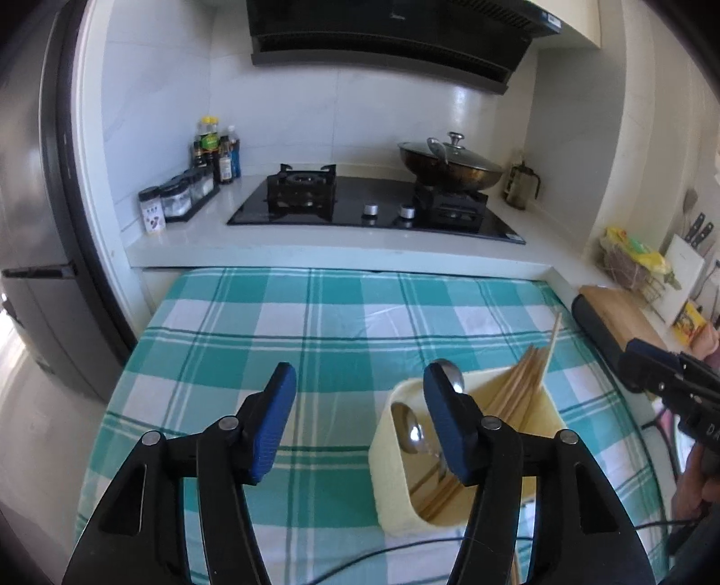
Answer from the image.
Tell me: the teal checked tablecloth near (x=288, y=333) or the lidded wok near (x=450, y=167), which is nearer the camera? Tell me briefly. Going with the teal checked tablecloth.
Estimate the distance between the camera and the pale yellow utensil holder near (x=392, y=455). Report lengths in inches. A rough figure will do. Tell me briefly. 7 in.
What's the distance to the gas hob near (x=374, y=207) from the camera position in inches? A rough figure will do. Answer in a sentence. That's 24 in.
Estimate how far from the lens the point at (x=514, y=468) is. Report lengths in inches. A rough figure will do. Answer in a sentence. The point at (x=514, y=468) sits about 2 in away.
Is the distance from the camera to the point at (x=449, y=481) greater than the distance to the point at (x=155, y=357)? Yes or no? No
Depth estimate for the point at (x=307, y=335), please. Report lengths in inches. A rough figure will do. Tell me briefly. Somewhere near 16 in.
